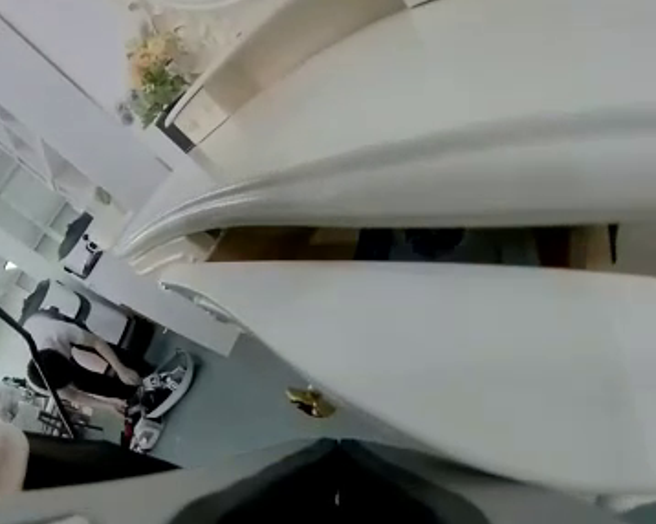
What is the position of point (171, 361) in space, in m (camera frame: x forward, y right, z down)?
(1.620, -1.045, 0.634)

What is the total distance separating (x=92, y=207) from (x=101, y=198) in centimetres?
8.1

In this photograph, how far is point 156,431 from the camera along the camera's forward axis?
135.1 centimetres

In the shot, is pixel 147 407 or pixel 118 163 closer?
pixel 118 163

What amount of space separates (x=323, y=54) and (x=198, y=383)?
1.621m

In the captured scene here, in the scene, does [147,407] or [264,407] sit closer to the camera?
[264,407]

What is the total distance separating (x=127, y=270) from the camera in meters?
1.111

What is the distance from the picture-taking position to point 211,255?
0.993 feet

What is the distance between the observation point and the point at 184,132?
630 mm

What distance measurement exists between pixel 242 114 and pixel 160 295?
1.094 m

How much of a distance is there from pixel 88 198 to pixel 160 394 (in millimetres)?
1308

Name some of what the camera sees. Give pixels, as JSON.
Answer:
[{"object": "small gold knob", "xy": [312, 403]}]

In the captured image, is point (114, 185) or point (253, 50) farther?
point (114, 185)

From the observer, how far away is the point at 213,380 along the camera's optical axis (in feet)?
4.449

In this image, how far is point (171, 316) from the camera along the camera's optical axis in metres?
1.250

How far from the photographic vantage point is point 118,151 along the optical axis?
1.051 m

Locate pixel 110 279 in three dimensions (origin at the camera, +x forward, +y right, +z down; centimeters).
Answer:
(105.9, -96.4, 5.2)

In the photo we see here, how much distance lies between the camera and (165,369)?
158.8 cm
